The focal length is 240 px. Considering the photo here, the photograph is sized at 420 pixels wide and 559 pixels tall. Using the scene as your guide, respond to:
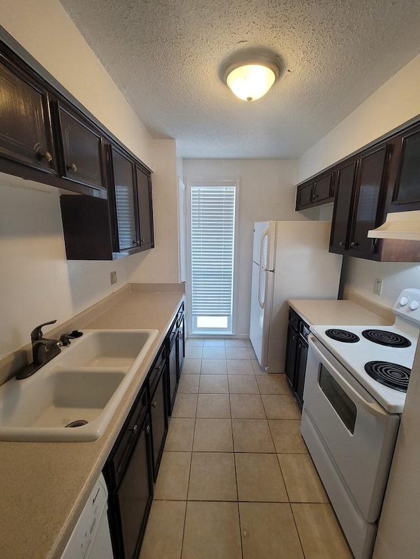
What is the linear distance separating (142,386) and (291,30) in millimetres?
1861

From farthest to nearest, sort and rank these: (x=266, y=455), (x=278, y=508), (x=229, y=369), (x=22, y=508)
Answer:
1. (x=229, y=369)
2. (x=266, y=455)
3. (x=278, y=508)
4. (x=22, y=508)

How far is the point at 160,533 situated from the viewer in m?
1.29

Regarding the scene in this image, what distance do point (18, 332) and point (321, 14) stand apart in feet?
6.56

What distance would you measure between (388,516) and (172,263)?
2377 millimetres

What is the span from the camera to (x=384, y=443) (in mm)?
999

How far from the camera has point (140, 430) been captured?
45.3 inches

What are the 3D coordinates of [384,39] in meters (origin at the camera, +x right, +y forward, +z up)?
(0.84, 1.14, 1.16)

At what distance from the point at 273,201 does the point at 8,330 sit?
305 centimetres

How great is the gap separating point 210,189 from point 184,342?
6.63 feet

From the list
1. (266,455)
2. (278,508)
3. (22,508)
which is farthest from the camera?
(266,455)

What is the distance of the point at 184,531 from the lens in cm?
130

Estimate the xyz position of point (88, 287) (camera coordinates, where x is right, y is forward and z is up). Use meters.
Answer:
(-0.94, 1.83, -0.06)

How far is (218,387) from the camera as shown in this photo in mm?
2494

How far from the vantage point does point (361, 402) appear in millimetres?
1100

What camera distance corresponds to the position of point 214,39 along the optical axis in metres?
1.16

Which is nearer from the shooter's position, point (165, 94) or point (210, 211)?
point (165, 94)

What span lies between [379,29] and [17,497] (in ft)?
7.21

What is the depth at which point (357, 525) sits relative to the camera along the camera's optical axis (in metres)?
1.14

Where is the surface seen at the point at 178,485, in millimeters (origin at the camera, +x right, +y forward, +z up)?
(-203, 1537, -1349)

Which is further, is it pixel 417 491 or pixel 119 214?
pixel 119 214

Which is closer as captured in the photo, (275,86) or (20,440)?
(20,440)

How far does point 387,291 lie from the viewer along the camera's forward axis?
1.90m
